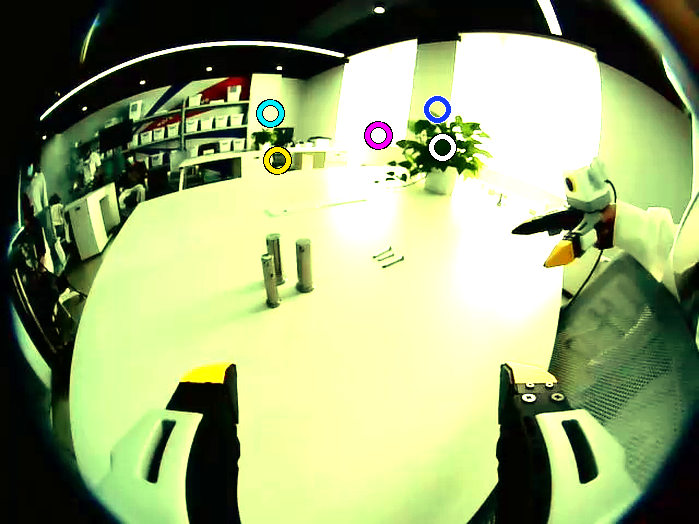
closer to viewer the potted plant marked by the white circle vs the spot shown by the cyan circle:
the potted plant marked by the white circle
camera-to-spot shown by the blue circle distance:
2.28m
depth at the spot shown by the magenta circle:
3.27m
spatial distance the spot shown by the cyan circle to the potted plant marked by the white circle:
5.36m
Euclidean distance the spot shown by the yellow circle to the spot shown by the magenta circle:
1.91m
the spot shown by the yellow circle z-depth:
3.76m
